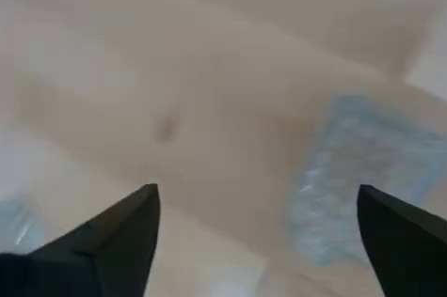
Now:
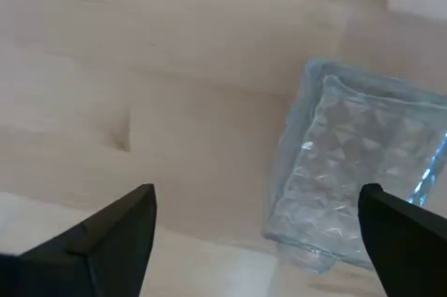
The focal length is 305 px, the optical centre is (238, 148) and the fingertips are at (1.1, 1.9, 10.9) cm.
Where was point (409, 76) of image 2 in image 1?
[412, 124]
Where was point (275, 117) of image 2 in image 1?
[298, 138]
